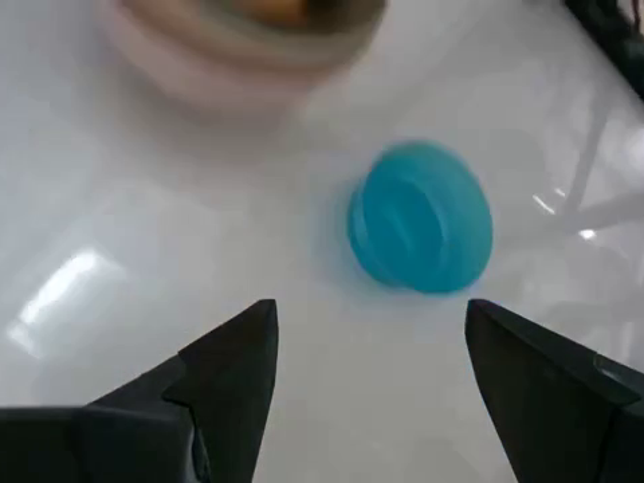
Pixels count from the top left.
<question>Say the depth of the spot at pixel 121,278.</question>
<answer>10.0 in</answer>
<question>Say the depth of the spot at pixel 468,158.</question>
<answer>15.8 in</answer>
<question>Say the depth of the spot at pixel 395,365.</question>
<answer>12.7 in</answer>
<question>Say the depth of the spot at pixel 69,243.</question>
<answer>9.7 in</answer>
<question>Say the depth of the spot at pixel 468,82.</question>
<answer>16.6 in</answer>
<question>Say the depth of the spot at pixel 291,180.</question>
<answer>12.4 in</answer>
